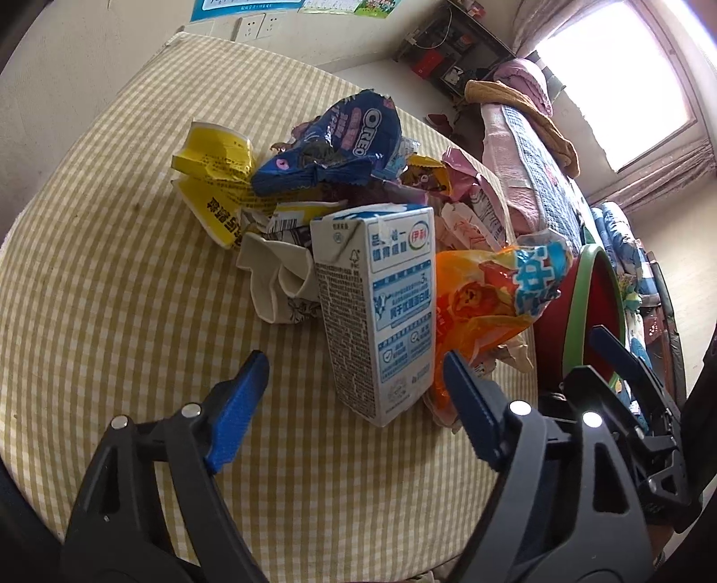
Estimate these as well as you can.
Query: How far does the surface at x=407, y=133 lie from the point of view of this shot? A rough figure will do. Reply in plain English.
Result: About 13 in from the camera.
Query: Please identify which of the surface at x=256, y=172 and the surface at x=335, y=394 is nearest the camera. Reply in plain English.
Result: That's the surface at x=256, y=172.
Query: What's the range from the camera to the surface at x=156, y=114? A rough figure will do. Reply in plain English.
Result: The surface at x=156, y=114 sits about 6 in away.
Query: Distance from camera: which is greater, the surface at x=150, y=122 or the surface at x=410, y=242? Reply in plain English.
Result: The surface at x=150, y=122 is the more distant one.
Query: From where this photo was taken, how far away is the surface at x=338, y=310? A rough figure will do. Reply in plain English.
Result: About 5 in.
